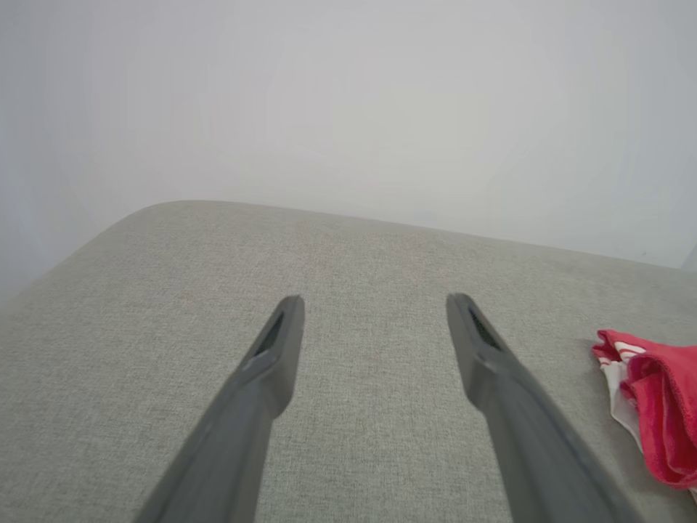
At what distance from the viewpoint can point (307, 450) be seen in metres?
0.21

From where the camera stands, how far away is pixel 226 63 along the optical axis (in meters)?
0.58

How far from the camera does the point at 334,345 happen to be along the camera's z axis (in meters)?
0.28

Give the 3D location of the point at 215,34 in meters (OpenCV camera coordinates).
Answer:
(-0.207, -0.354, 0.556)

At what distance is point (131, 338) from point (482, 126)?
59.2 cm

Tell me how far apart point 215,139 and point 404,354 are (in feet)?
1.78

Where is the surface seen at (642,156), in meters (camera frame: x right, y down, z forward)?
(0.550, -0.197, 0.611)

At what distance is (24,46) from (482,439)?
2.782 ft

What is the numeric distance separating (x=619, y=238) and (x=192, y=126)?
0.86m

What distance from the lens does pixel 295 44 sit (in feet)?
1.82

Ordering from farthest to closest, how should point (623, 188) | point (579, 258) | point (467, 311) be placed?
point (623, 188), point (579, 258), point (467, 311)

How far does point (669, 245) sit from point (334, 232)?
0.75 metres

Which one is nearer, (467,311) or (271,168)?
(467,311)

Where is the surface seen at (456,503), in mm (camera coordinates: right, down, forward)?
(60, 136, 198)

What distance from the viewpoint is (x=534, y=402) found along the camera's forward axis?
6.4 centimetres

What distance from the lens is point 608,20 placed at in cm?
50.4

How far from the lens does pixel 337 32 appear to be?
1.765 ft

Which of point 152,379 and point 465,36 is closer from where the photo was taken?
point 152,379

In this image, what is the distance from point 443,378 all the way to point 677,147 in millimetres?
707

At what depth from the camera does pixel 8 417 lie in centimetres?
22.0

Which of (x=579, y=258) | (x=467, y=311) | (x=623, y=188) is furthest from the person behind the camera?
(x=623, y=188)

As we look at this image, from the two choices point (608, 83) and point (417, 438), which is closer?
point (417, 438)

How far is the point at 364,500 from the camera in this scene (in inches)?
7.72
